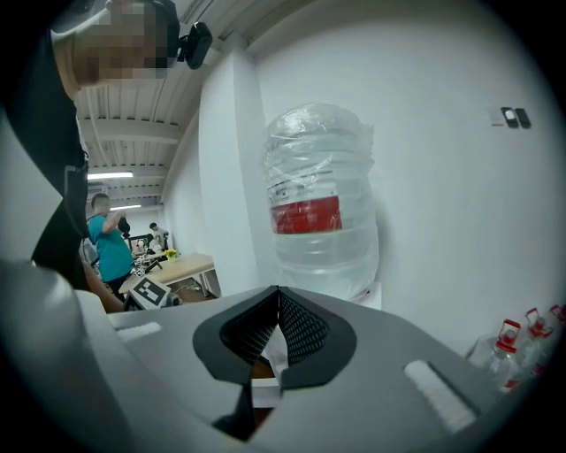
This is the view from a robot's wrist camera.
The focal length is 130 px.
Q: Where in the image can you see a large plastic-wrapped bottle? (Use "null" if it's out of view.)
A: (320, 203)
